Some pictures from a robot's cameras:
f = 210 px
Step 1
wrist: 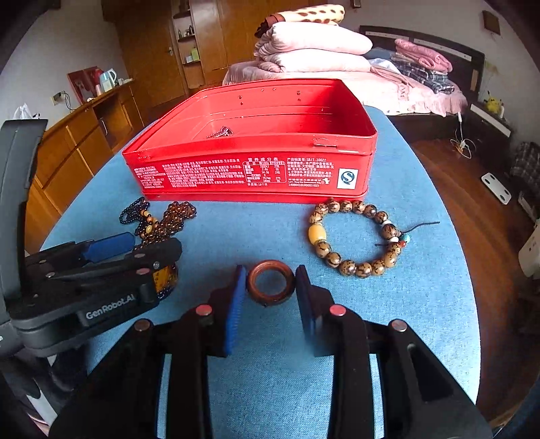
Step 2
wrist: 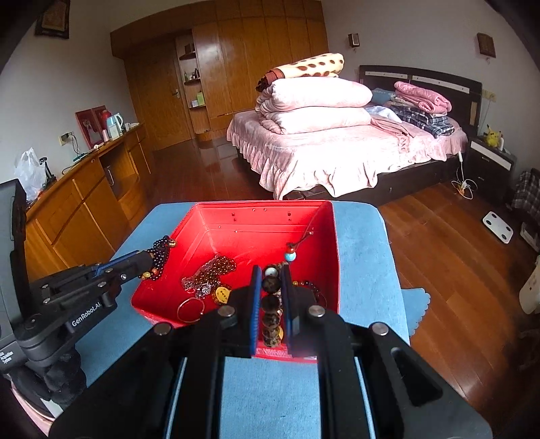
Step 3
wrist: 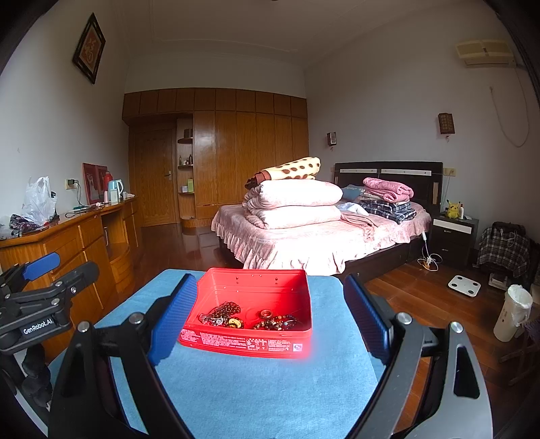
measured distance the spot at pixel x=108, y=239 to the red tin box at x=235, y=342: 1637 mm
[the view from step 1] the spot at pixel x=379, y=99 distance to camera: 870 mm
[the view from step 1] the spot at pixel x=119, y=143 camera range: 1158 mm
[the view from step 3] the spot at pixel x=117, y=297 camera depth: 1194 mm
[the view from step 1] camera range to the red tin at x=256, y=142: 144 mm
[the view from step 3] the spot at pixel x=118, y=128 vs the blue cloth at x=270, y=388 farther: the spot at pixel x=118, y=128
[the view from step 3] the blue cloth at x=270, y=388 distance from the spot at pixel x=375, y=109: 3245 mm
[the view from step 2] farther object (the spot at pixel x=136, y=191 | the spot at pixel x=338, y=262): the spot at pixel x=136, y=191
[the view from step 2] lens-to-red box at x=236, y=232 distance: 396 mm
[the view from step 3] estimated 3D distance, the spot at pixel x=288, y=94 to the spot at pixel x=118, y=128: 3316 mm
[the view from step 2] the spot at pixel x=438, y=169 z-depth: 1210 mm
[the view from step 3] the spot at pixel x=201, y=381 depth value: 240 mm
